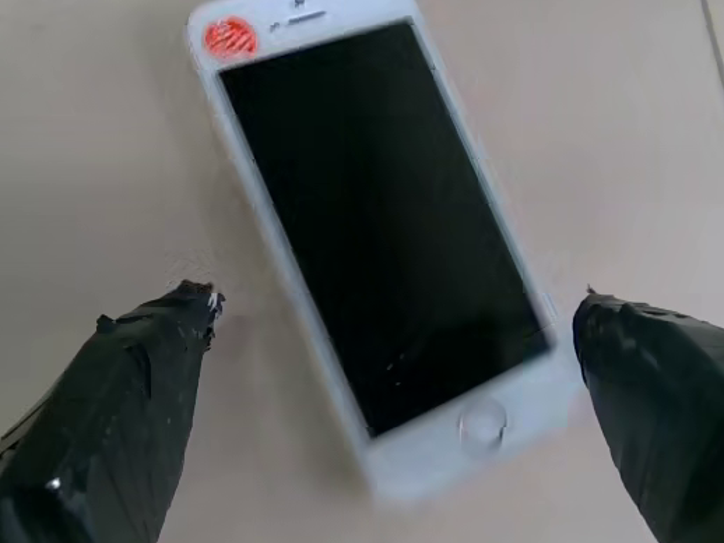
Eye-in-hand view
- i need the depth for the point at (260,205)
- 11.0 cm
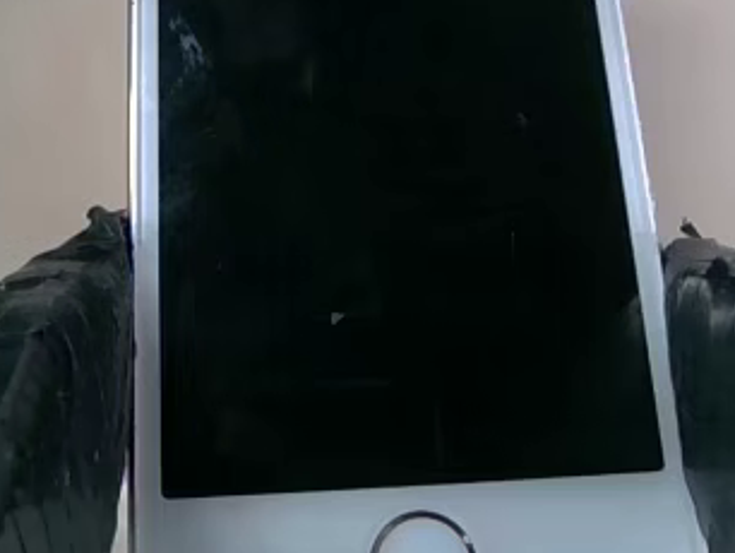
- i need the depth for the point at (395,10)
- 10.4 cm
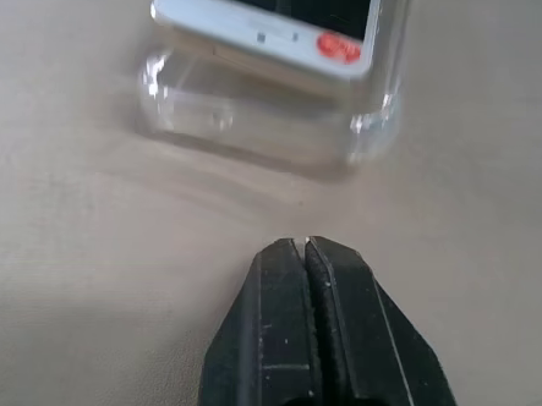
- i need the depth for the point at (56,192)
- 10.6 cm
